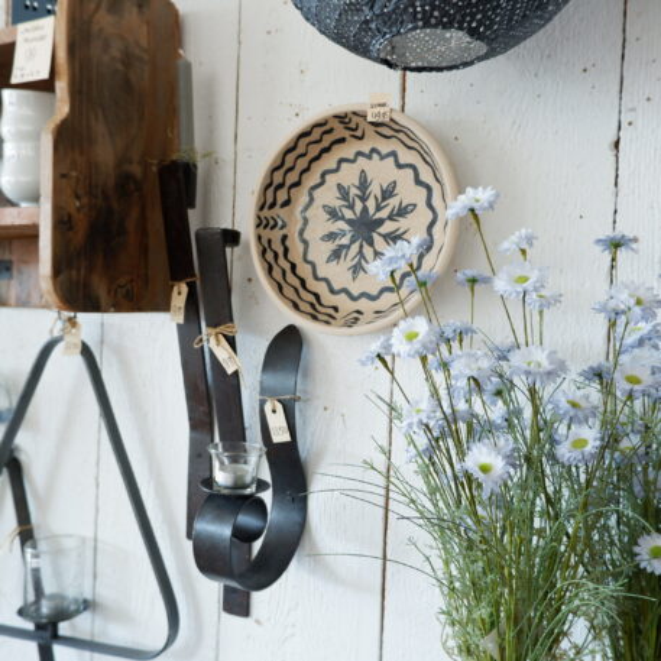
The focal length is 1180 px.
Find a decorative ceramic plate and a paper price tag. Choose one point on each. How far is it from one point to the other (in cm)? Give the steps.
Decorative ceramic plate: pixel (350, 216), depth: about 126.2 cm
Paper price tag: pixel (33, 51), depth: about 127.5 cm
Offset in the image plane: about 38.7 cm
Depth offset = 127.5 - 126.2 = 1.3 cm
Straight-line distance = sqrt(offset in the image plane^2 + depth offset^2) = sqrt(38.7^2 + 1.3^2) = 38.7 cm
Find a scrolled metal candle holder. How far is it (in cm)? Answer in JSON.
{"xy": [250, 511], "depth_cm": 124.6}
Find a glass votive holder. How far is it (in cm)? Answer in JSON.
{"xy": [54, 579], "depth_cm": 140.2}
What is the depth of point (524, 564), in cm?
101.5
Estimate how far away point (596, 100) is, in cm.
116.7
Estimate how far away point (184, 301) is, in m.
1.310
